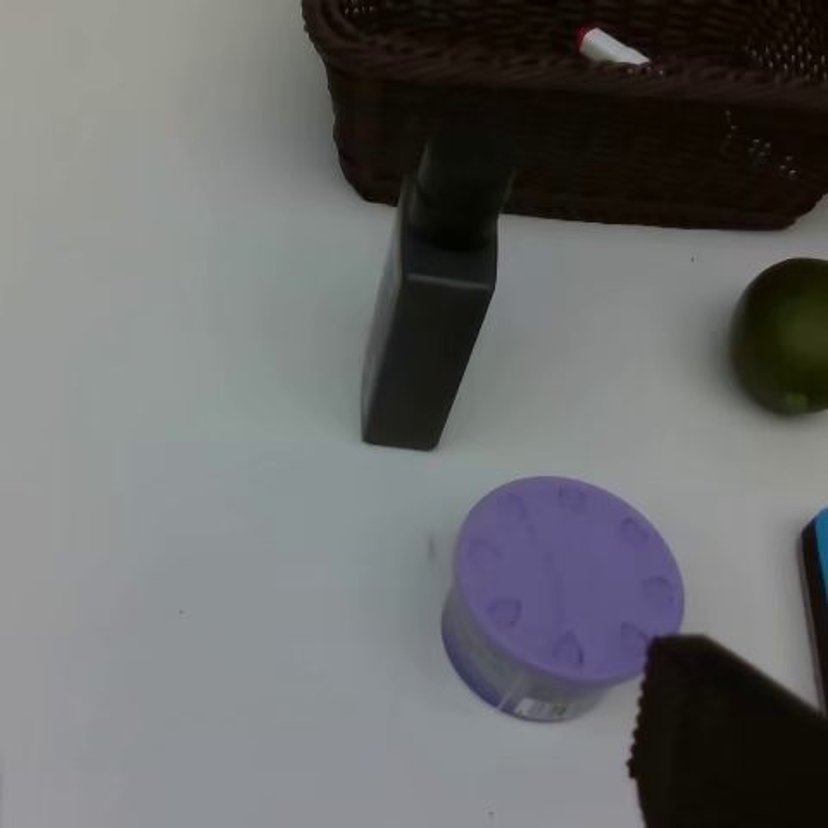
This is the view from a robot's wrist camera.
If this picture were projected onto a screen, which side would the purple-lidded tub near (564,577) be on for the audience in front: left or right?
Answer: right
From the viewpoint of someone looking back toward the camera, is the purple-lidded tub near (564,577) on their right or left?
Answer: left
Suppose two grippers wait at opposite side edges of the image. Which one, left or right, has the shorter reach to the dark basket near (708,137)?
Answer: right
